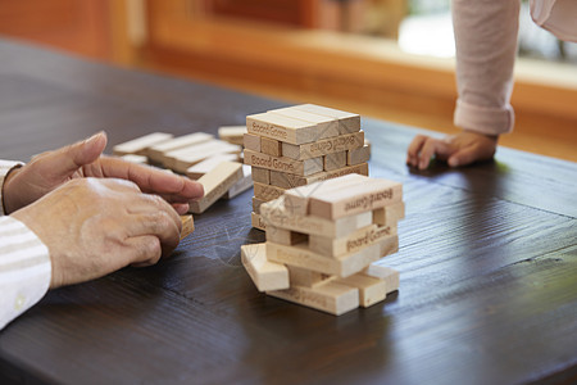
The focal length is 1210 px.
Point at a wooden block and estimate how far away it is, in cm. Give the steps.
Pixel: (322, 261)
Edge pixels: (267, 254), (378, 258)
Apparent size = √((378 - 267)² + (258 - 254)²) = 111 px
Actual size ≈ 6.5 cm
Depth = focal length × actual size / apparent size = 1210 × 6.5 / 111 = 70.9 cm
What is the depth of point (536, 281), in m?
0.74
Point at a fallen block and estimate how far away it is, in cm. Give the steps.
Pixel: (217, 185)
Edge pixels: (191, 212), (236, 163)
Apparent size = √((236 - 191)² + (212 - 163)²) = 67 px
Actual size ≈ 4.9 cm
Depth = focal length × actual size / apparent size = 1210 × 4.9 / 67 = 88.5 cm
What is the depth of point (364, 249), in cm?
70.3
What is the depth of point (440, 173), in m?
0.97
